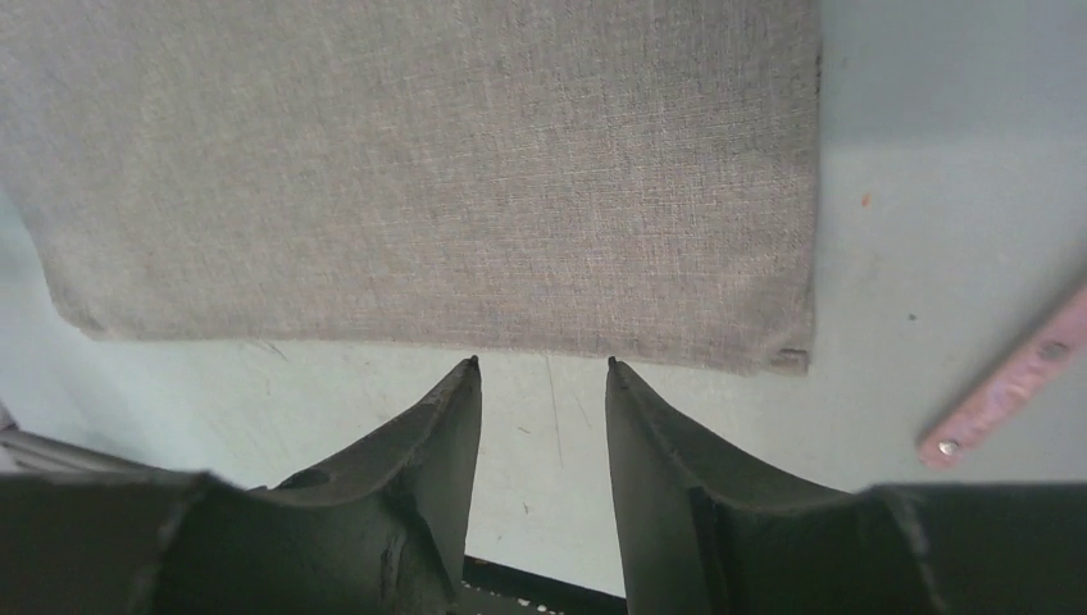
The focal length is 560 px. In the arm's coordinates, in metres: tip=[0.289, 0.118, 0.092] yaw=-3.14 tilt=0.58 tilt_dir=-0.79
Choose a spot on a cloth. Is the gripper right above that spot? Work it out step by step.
Cloth: at (473, 173)
Going straight down, the gripper lands at: (630, 262)
Offset right in the picture ≈ -0.067 m
Offset up in the picture ≈ 0.028 m
Picture right, in the arm's axes = (cos(yaw), sin(yaw)) = (cos(-3.14), sin(-3.14)) = (-1.000, -0.002)
Picture up, in the arm's axes = (-sin(yaw), cos(yaw)) = (0.002, -1.000)
Move = offset right · picture right + offset up · picture up = -0.067 · (-1.000, -0.002) + 0.028 · (0.002, -1.000) = (0.067, -0.028) m
Target = tip + move = (0.289, 0.118) + (0.067, -0.028) = (0.356, 0.090) m
Length of the move = √(0.067² + (-0.028)²) = 0.073 m
Lined up (within 0.02 m)? 0.073 ≥ 0.02, so no
